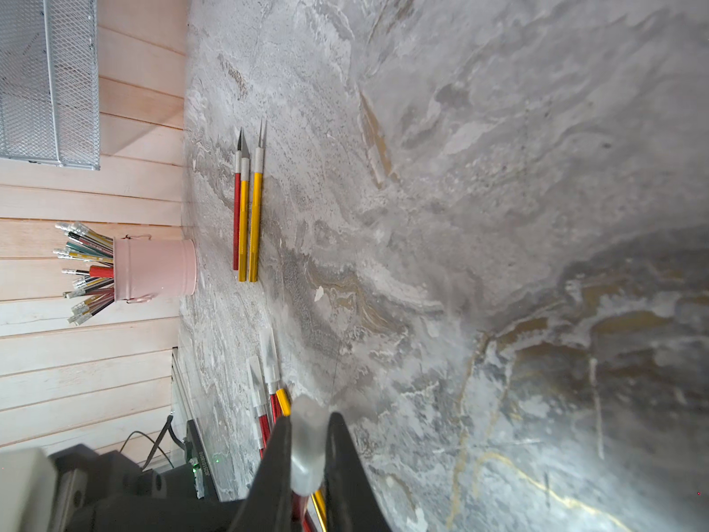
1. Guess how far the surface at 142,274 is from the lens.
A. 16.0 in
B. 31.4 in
A
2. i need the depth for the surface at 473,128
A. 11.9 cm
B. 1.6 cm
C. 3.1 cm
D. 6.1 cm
A
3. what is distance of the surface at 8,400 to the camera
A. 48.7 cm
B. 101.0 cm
A
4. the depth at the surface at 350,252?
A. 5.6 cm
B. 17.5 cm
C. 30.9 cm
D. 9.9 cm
B
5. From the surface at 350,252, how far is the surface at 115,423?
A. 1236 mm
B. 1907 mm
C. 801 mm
C
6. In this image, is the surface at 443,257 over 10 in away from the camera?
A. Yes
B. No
B
